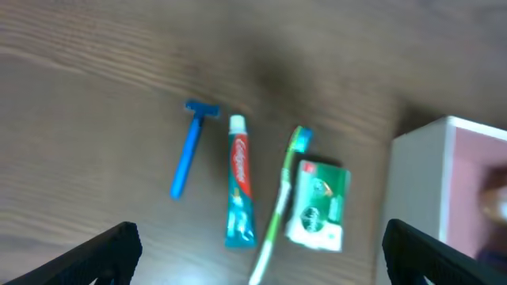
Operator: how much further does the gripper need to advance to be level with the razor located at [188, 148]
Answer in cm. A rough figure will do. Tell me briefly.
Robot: Approx. 19 centimeters.
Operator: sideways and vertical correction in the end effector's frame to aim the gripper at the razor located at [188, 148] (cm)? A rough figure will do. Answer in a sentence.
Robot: Move 7 centimeters left and 6 centimeters down.
